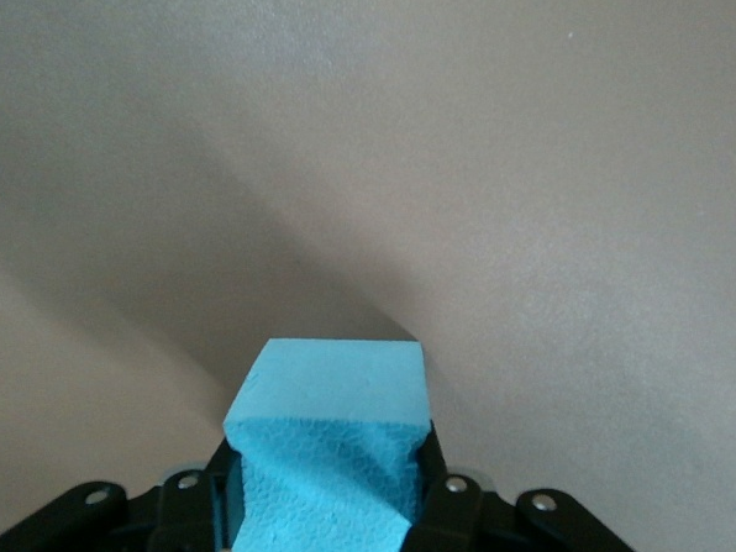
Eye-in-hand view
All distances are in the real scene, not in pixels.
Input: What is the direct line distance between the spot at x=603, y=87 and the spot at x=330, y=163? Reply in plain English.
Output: Measured point to point, the spot at x=603, y=87 and the spot at x=330, y=163 are 0.096 m apart.
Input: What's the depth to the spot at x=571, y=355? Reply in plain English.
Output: In this image, the depth of the spot at x=571, y=355 is roughly 0.182 m.
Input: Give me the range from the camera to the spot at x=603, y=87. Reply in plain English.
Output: The scene depth at the spot at x=603, y=87 is 0.161 m.
